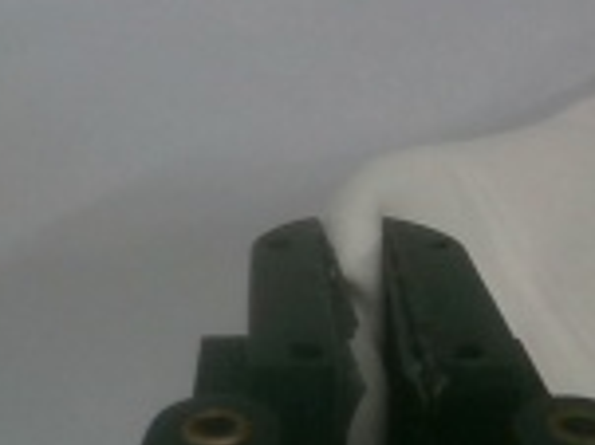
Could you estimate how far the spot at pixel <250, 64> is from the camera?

220 millimeters.

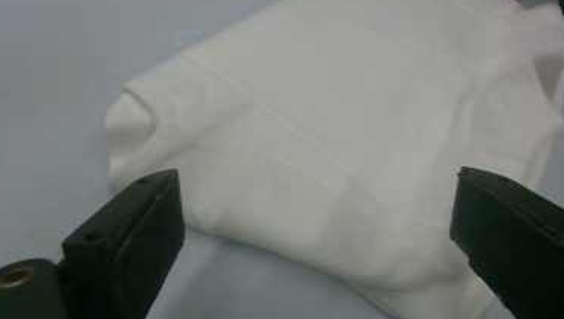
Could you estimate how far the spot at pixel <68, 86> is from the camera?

169 millimeters.

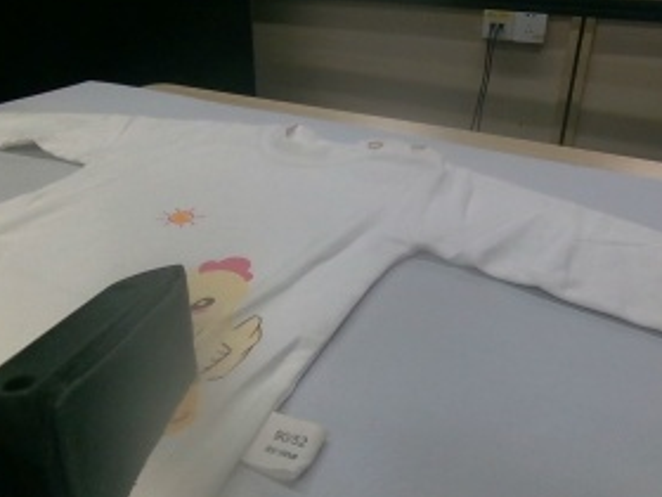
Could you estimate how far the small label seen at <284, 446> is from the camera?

184 millimeters.

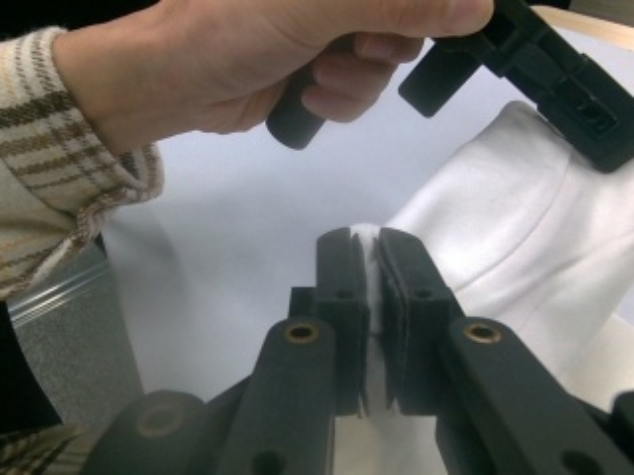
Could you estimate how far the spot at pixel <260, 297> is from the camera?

258 millimeters.

